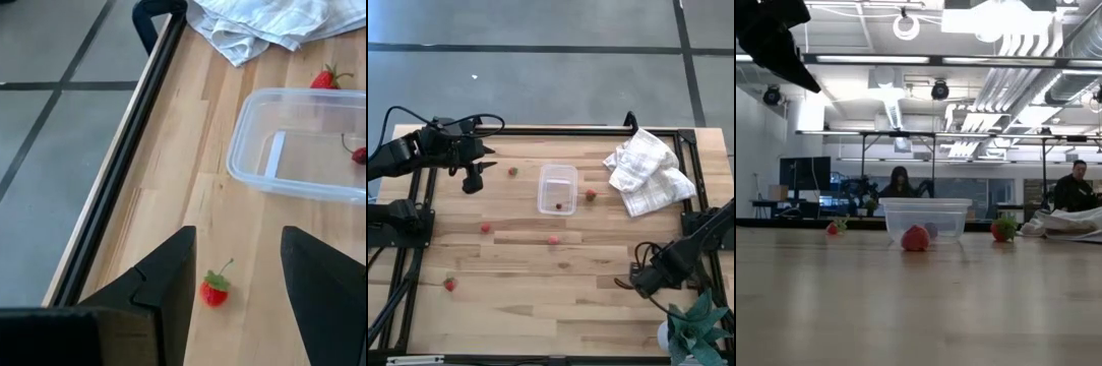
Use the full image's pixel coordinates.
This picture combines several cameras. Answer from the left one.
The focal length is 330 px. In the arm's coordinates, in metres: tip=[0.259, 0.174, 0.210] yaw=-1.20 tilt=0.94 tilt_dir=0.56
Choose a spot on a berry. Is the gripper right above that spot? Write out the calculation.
Berry: at (213, 290)
Spot straight below the gripper: (292, 336)
Error right in the image ≈ -0.069 m
Error up in the image ≈ 0.042 m
Image right, in the arm's axes = (cos(yaw), sin(yaw)) = (cos(-1.20), sin(-1.20)) = (0.362, -0.932)
Image up, in the arm's axes = (-sin(yaw), cos(yaw)) = (0.932, 0.362)
Move = error right × image right + error up × image up = -0.069 × (0.362, -0.932) + 0.042 × (0.932, 0.362) = (0.014, 0.080) m
New position = tip + move = (0.259, 0.174) + (0.014, 0.080) = (0.273, 0.254) m
Length of the move = √(0.014² + 0.080²) = 0.081 m
Lined up (within 0.02 m)? 0.081 ≥ 0.02, so no
